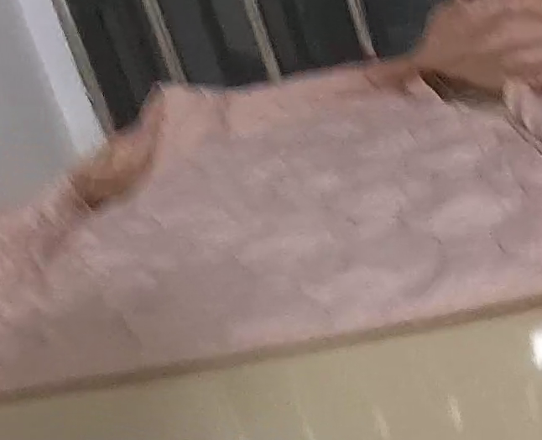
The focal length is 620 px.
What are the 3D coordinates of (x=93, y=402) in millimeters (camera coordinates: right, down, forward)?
(-102, 100, 334)

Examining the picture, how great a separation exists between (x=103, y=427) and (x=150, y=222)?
0.308 meters

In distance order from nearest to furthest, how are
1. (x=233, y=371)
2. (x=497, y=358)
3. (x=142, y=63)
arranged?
(x=497, y=358) → (x=233, y=371) → (x=142, y=63)

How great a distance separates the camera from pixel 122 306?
0.426 metres

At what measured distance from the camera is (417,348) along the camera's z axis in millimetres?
284

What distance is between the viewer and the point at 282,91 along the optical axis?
2.663ft

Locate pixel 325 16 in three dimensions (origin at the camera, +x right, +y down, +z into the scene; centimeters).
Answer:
(7.2, -28.1, 82.4)

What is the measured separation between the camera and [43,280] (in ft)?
1.732

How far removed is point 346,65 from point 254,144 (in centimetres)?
20.5

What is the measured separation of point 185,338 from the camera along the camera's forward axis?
13.88 inches

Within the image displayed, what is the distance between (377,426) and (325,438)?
2.2cm

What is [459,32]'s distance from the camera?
605 millimetres

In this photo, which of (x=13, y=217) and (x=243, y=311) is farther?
(x=13, y=217)

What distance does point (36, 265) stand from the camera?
570 millimetres

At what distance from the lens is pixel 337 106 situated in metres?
0.777

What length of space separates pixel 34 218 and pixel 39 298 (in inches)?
6.50

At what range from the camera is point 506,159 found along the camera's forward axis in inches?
18.03

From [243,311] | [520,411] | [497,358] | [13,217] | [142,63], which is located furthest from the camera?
[142,63]

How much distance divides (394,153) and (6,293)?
1.202ft

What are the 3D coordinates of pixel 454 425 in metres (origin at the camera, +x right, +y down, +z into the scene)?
(0.072, 0.079, 0.228)

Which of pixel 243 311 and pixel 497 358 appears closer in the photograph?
pixel 497 358

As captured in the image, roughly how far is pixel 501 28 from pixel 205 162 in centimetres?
36.4
